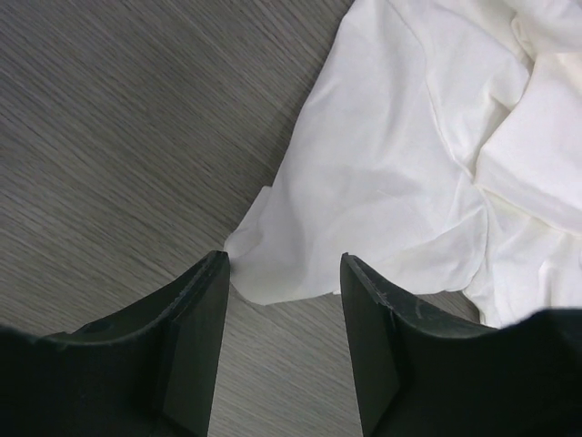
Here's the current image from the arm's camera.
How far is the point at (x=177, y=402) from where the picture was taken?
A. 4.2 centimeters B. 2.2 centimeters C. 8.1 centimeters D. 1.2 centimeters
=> C.
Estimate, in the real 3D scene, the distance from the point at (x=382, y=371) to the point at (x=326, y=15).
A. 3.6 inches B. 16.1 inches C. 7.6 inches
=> C.
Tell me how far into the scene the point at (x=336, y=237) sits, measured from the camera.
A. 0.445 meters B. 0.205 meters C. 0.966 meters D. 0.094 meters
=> B.
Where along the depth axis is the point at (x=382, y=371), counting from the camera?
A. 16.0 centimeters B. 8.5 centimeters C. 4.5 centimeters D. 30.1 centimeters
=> B.
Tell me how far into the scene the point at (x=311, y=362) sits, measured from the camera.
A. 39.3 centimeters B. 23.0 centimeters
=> B.
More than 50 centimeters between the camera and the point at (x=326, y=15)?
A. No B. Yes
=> A.
